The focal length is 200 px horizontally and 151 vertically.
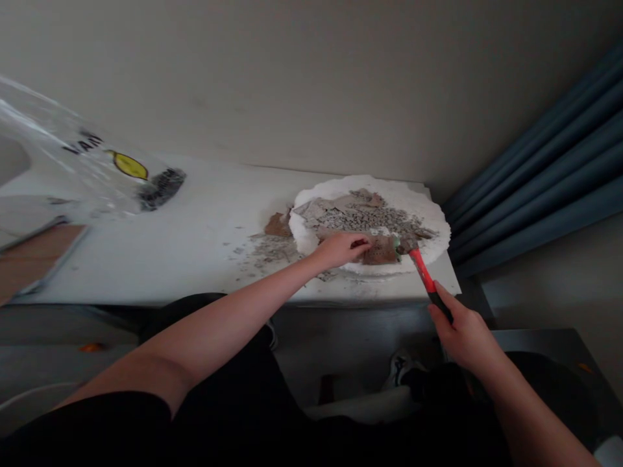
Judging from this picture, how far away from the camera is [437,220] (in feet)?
1.703

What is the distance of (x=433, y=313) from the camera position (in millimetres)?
264

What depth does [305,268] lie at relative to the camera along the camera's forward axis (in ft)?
1.164

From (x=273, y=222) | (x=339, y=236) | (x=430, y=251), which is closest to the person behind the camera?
(x=339, y=236)

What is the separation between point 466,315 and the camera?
22.4 cm

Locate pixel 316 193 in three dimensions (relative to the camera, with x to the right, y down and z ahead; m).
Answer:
(0.016, -0.150, 0.600)

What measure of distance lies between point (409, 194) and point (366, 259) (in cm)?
34.3

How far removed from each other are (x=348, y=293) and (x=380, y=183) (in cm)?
46.0

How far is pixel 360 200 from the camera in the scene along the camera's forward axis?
559mm

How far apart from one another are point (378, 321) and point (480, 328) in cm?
63.3

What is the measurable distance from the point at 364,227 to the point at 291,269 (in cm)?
24.2

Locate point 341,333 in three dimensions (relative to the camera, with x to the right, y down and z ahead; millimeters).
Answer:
(109, 505, 762)

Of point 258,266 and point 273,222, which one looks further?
point 273,222

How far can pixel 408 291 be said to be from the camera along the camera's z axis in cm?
48.8

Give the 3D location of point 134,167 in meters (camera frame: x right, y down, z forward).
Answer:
(-0.428, -0.222, 0.687)

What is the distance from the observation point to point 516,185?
45.4 centimetres

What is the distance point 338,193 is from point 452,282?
18.46 inches

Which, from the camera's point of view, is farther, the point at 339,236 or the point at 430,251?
the point at 430,251

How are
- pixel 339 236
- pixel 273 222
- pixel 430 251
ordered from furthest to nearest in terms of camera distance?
1. pixel 273 222
2. pixel 430 251
3. pixel 339 236

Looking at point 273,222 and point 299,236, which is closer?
point 299,236

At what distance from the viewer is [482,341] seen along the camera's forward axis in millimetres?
198

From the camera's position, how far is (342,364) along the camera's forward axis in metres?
0.702

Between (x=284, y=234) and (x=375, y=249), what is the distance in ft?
0.924
